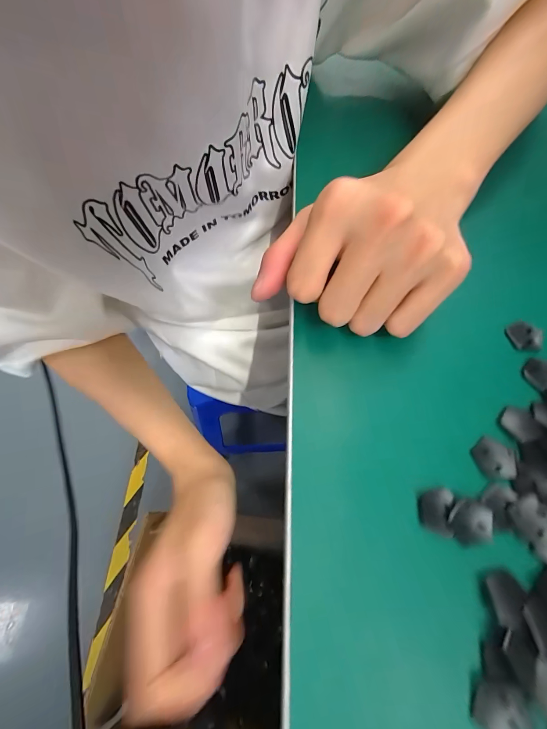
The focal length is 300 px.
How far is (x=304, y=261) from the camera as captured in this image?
14.1 cm

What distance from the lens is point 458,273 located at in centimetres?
13.2

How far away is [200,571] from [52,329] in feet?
0.71

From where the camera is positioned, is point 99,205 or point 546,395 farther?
point 99,205

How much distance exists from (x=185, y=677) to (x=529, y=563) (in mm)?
159

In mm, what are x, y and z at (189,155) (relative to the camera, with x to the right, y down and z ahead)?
(-54, -134, 191)

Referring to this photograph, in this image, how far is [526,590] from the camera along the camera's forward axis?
11.9 cm

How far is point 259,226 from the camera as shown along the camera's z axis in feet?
1.00

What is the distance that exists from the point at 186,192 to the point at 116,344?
0.484ft

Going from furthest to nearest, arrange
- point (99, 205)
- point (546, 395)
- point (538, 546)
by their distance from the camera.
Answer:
point (99, 205), point (546, 395), point (538, 546)

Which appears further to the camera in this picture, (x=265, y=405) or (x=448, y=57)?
(x=265, y=405)

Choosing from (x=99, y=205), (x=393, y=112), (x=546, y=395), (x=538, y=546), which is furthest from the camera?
(x=393, y=112)

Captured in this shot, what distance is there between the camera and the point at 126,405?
9.81 inches

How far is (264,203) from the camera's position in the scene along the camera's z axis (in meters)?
0.28

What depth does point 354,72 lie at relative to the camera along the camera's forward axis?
280mm

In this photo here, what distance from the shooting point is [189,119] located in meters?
0.17

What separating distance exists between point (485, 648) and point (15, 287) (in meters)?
0.31

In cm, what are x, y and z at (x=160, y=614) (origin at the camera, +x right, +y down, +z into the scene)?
(-5.7, 12.7, 15.1)

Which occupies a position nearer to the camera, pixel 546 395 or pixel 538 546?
pixel 538 546

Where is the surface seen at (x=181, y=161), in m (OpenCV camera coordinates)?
(-0.059, -0.131, 0.191)

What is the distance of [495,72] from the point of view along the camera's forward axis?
18.7 centimetres

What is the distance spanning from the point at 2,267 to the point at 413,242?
0.24 meters

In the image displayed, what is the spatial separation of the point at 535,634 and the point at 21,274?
326 millimetres
